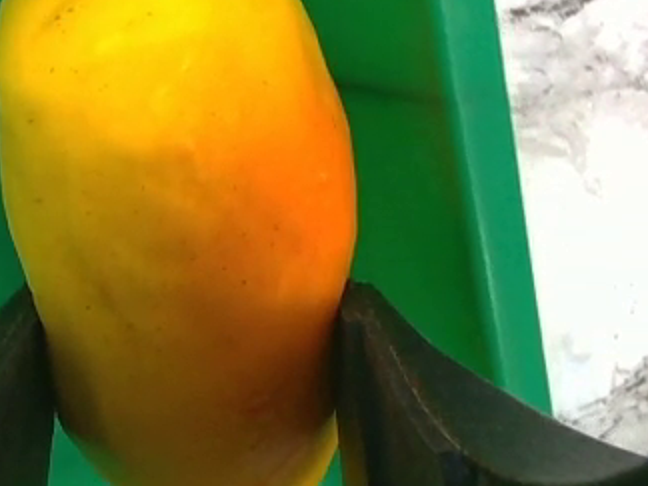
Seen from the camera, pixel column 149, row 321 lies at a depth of 0.11m.
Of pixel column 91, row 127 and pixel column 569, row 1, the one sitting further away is pixel column 569, row 1.
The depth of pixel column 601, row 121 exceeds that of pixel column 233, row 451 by 0.09m.
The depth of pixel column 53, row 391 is 0.11m.
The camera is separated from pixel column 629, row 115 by 0.22m.
